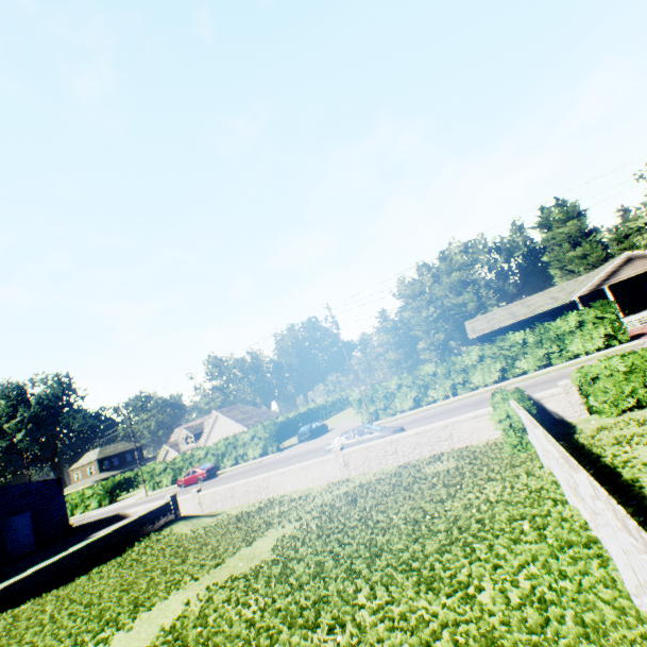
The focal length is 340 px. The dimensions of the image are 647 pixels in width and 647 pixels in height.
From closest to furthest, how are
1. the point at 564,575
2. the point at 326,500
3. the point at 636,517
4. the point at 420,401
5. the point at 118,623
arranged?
1. the point at 564,575
2. the point at 636,517
3. the point at 118,623
4. the point at 326,500
5. the point at 420,401

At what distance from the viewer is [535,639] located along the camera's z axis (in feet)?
10.5

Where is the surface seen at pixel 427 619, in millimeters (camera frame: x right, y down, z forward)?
(1242, 3553, 4031)

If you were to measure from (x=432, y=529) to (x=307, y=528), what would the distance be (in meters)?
4.24

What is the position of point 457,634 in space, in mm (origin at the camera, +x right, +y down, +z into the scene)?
(1453, 3393, 3665)

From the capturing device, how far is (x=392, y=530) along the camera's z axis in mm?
7015

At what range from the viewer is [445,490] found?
847 cm

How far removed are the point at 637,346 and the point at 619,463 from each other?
21.3 m

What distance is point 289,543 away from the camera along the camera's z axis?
8.67 meters

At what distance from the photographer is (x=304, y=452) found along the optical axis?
3012 cm

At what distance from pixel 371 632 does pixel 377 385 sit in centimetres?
2918

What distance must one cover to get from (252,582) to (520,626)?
508 centimetres

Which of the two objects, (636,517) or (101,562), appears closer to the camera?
(636,517)

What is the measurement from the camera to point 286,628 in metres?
4.59

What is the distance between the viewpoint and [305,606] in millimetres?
5026

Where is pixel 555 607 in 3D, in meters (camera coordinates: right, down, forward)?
(2.43, 2.99, 3.54)

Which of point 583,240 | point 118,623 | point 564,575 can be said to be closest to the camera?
point 564,575

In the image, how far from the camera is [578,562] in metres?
3.97

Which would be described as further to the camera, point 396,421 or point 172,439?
point 172,439

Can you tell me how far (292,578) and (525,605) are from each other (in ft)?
14.0

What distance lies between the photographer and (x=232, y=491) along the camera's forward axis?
1914cm

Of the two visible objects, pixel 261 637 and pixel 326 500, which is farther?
pixel 326 500

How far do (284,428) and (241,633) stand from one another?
48884 millimetres
